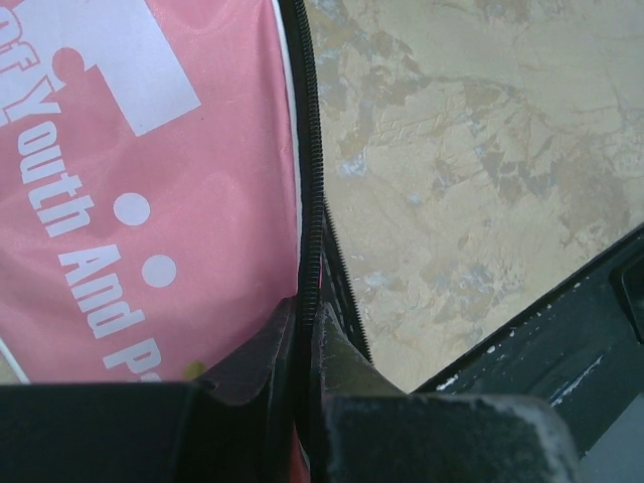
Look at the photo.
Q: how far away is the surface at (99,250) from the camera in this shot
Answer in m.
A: Looks like 0.159 m.
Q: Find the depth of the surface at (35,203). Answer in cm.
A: That's 15.7 cm.
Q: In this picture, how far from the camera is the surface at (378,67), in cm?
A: Looks like 25.3 cm.
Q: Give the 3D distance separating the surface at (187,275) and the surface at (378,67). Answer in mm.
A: Close to 181 mm.
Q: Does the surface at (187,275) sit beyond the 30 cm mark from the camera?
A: no
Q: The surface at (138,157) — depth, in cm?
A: Roughly 16.7 cm.
